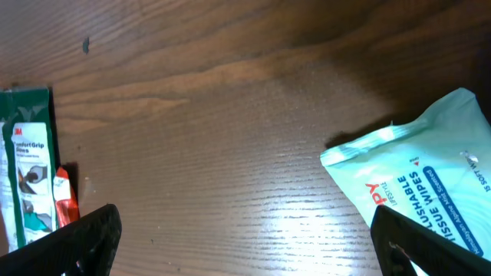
Where's the wipes pack at pixel column 413, row 168 relative to the claw, left or right? -> Right.
How far forward is the wipes pack at pixel column 413, row 168, measured from the fingertips along where the gripper points? Round it. -> About 0.04 m.
